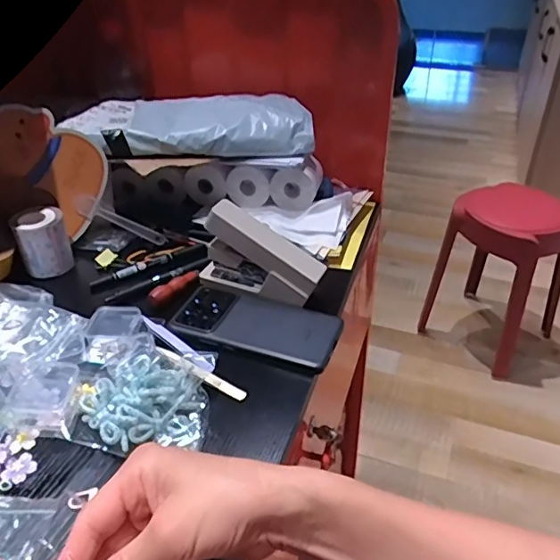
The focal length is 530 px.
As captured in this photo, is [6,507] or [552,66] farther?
[552,66]

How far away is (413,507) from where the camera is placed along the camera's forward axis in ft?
1.046

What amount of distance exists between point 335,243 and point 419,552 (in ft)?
1.184

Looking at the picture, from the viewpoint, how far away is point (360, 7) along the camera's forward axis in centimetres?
60.4

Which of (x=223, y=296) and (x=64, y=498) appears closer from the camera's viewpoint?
(x=64, y=498)

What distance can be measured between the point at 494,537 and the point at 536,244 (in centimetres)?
100.8

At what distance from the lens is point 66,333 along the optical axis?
479mm

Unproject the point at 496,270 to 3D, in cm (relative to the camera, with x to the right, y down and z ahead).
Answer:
(71.0, -3.1, 172.8)

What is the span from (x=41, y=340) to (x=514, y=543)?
0.404 metres

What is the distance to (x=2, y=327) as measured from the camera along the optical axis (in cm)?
47.5

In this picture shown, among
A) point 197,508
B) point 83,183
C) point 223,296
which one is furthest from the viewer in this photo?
point 83,183

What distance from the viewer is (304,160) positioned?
0.643m

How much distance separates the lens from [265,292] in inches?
21.24

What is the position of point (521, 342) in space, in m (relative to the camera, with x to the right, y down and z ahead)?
(0.676, 0.176, 1.475)

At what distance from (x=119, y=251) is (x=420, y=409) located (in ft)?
3.269

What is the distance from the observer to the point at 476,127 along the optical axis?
2.371 metres

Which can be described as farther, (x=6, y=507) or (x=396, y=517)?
(x=6, y=507)

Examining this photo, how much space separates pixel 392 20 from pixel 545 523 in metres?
1.073

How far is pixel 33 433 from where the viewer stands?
0.414 meters

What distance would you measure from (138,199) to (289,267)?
296 mm

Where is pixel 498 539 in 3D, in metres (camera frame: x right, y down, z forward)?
(0.130, 0.153, 0.312)

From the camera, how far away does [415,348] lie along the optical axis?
149.9cm

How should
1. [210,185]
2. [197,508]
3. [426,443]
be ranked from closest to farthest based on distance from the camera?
[197,508], [210,185], [426,443]
